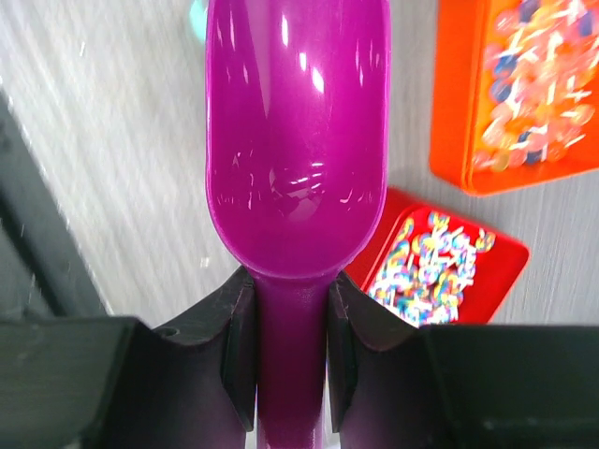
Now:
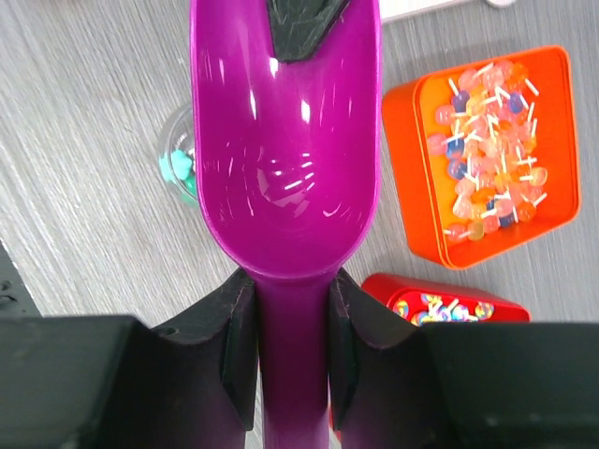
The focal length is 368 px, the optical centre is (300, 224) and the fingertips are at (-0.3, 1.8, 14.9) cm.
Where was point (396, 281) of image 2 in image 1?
[407, 198]
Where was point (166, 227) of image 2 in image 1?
[181, 91]
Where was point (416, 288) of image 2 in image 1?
[425, 208]
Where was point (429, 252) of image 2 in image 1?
[450, 172]
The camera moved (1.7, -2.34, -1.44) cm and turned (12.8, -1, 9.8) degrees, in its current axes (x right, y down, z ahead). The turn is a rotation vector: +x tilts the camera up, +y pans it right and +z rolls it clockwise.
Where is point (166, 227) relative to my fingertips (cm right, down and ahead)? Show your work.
Match in image 1: (181, 91)
Lens distortion: small
Corrected for the turn = (181, 91) rotated by (-12.8, 1, -9.8) degrees = (180, 199)
Parallax in y = 199 − 227 = -28 px
Pixels from centre = 199 − 224 = -25 px
Depth = (focal length × move down − pixels from centre × move ahead) / parallax = (368 × (-2.34) − (-25) × (-1.44)) / (-28) = (-861.12 − 36) / (-28) = -897.12 / (-28) = 32.0 cm
Right of the camera ≈ -11.8 cm
Down from the camera ≈ 0.3 cm
From the fingertips = (right, down, depth) − fingertips = (-11.8, 0.3, 32.0) − (-0.3, 1.8, 14.9) = (-11.5, -1.5, 17.1) cm
If I closed now, would that point be between the fingertips? no
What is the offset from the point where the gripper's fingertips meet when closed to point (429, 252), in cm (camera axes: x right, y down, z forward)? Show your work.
Match in image 1: (450, 172)
Lens distortion: small
Corrected for the turn = (450, 172) rotated by (-12.8, 1, -9.8) degrees = (451, 229)
Parallax in y = 229 − 252 = -23 px
Pixels from centre = 229 − 224 = 5 px
Depth = (focal length × move down − pixels from centre × move ahead) / parallax = (368 × (-2.34) − 5 × (-1.44)) / (-23) = (-861.12 − (-7.2)) / (-23) = -853.92 / (-23) = 37.1 cm
Right of the camera = (x − centre x) × depth / focal length = (429 − 300) × 37.1 / 368 = 13.0 cm
Down from the camera = (y − centre y) × depth / focal length = (252 − 224) × 37.1 / 368 = 2.8 cm
From the fingertips = (right, down, depth) − fingertips = (13.0, 2.8, 37.1) − (-0.3, 1.8, 14.9) = (13.3, 1.0, 22.2) cm
If I closed now, would that point be between the fingertips? no
